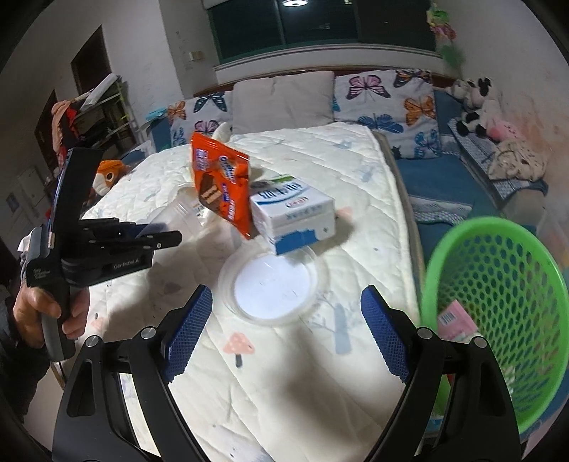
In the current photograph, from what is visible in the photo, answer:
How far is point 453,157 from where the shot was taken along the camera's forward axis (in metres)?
0.893

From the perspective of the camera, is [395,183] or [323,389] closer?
[323,389]

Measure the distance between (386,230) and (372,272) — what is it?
0.060 metres

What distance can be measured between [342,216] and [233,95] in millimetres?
1190

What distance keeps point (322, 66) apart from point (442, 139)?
1.157 metres

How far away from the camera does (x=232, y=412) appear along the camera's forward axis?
120 mm

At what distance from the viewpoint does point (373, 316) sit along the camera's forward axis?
95mm

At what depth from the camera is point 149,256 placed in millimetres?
161

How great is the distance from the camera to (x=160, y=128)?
137.4 cm

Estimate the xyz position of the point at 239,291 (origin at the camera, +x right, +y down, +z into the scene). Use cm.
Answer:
(-4.6, 6.1, 20.4)

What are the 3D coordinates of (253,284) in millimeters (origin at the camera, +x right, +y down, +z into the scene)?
(-32, 54, 208)

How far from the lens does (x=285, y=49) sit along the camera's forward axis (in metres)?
1.434

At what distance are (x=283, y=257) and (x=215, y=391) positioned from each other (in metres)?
0.148

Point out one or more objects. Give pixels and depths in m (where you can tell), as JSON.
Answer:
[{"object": "green basket", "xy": [498, 280]}, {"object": "milk carton", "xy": [294, 216], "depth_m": 0.185}]

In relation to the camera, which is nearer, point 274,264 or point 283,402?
point 283,402

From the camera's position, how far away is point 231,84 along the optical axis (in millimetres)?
1146

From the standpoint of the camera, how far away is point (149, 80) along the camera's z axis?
1.218 m

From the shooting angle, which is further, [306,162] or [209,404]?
[306,162]
